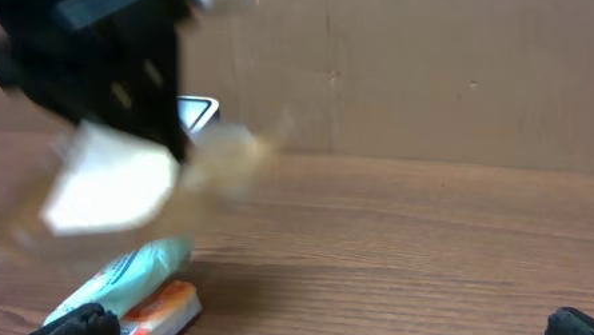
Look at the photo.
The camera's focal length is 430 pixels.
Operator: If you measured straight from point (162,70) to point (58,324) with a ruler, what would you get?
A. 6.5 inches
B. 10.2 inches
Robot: A
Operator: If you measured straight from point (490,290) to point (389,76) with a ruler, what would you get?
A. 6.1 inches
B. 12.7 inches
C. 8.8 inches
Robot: B
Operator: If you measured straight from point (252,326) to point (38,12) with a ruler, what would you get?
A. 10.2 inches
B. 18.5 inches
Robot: A
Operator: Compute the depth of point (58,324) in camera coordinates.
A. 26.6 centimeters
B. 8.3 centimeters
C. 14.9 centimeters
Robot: B
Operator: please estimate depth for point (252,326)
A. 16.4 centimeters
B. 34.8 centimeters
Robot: B
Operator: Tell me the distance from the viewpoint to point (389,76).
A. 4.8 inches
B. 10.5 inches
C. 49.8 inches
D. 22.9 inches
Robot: D
